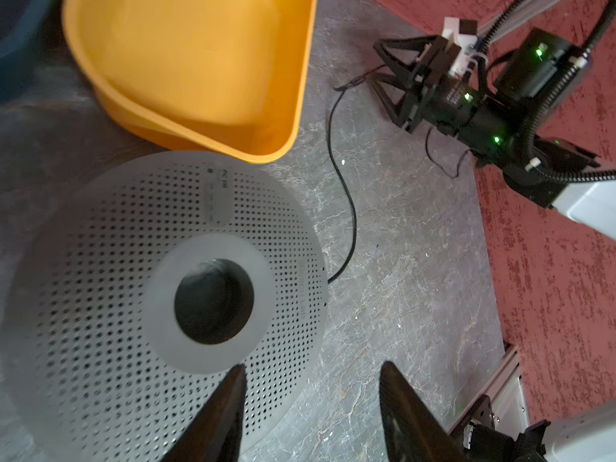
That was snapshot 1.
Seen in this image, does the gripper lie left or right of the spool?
right
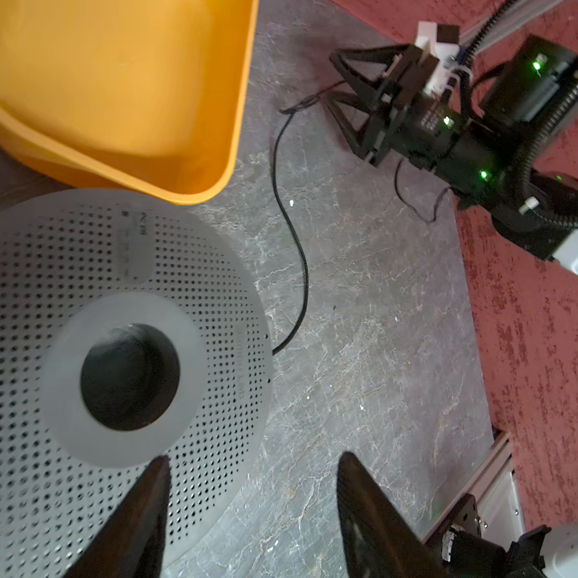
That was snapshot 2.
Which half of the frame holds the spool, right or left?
left
